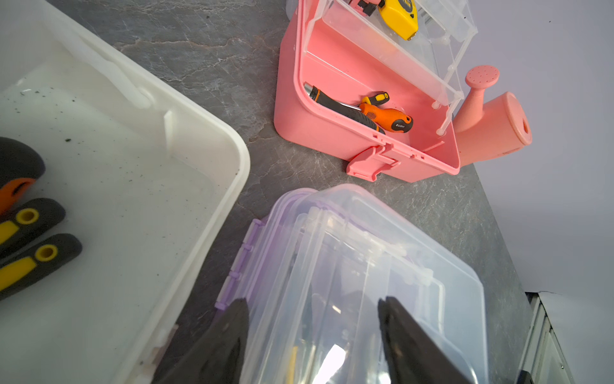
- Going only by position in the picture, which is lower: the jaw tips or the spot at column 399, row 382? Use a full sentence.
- The spot at column 399, row 382 is lower in the picture.
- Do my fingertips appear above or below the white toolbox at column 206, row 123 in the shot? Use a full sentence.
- In the shot, the fingertips are below the white toolbox at column 206, row 123.
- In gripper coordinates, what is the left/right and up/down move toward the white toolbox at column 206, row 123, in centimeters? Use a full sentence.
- Move the gripper 6.3 cm to the left and 6.2 cm up.
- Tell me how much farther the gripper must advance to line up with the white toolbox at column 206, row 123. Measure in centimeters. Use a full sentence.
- Along where the gripper points, the separation between its tips and the white toolbox at column 206, row 123 is 7.3 cm.
